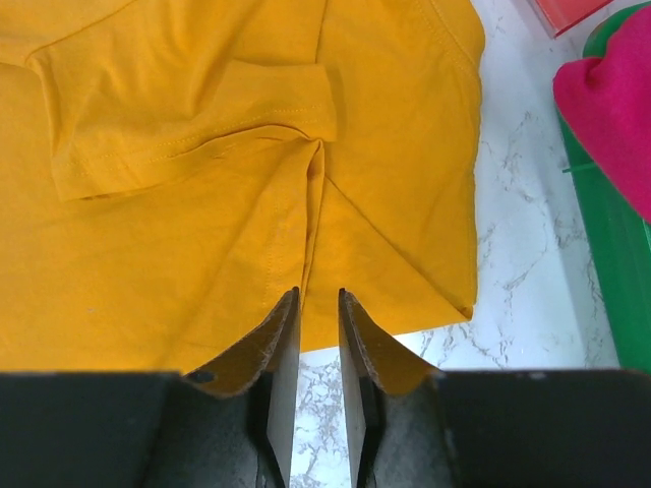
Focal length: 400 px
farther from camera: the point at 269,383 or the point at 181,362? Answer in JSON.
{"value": "point at 181,362"}
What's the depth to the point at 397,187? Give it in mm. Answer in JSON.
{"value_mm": 232}
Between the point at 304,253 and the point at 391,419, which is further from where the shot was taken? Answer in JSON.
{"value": "point at 304,253"}
